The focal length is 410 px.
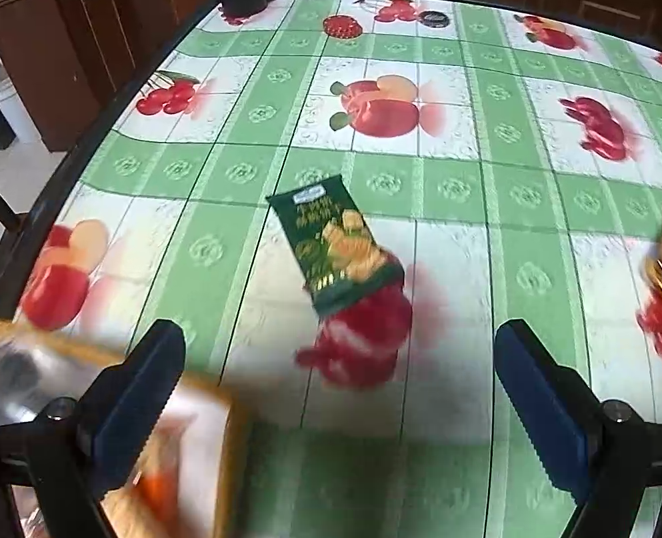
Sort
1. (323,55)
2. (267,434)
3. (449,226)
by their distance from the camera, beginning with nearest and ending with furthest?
(267,434) < (449,226) < (323,55)

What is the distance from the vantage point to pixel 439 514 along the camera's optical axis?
0.536ft

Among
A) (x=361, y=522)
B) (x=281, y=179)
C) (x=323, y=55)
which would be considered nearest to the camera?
(x=361, y=522)

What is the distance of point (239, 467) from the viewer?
160 mm

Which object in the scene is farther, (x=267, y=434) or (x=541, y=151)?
(x=541, y=151)

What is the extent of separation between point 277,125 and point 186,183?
0.085 m

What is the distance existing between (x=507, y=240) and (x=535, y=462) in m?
0.134

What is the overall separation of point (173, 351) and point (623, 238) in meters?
0.280

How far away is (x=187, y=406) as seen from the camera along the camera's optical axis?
17.2cm

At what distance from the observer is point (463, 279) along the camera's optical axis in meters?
0.227

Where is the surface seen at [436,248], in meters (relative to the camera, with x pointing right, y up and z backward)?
(0.062, 0.012, -0.238)

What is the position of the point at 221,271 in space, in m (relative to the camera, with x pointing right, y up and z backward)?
(-0.064, -0.002, -0.236)

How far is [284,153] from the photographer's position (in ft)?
0.931

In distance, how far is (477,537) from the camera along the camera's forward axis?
155mm

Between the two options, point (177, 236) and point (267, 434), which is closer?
point (267, 434)

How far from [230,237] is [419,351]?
5.16 inches

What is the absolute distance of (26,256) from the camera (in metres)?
0.236

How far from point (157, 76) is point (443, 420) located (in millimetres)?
371

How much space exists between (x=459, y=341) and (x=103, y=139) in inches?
11.91

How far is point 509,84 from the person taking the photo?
32.4 cm

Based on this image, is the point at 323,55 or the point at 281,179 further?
the point at 323,55

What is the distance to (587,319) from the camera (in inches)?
8.15

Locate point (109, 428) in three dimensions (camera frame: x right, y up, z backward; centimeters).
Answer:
(-4.4, -3.3, -7.0)
